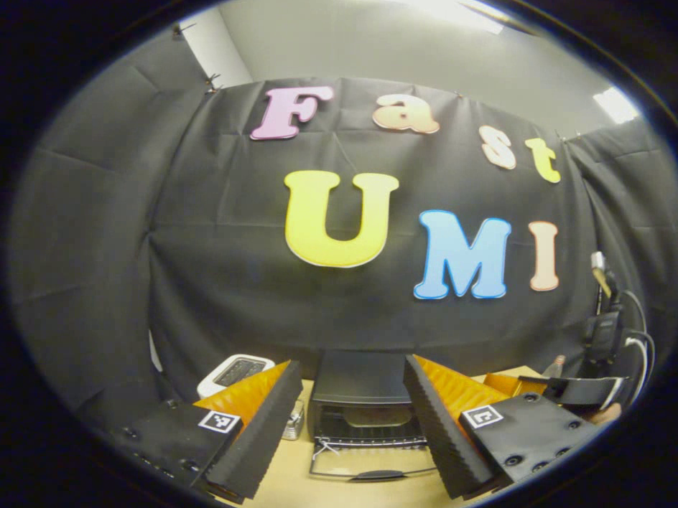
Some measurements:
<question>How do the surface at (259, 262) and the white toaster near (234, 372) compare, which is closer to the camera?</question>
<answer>The white toaster near (234, 372).</answer>
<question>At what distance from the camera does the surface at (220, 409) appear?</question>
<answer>7.1 centimeters.</answer>
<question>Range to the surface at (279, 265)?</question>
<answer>66.7 centimeters.</answer>
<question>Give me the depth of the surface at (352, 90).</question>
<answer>72.0 centimeters.</answer>
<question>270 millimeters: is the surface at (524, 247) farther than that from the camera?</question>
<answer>Yep.</answer>
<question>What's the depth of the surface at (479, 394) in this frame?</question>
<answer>7.5 centimeters.</answer>
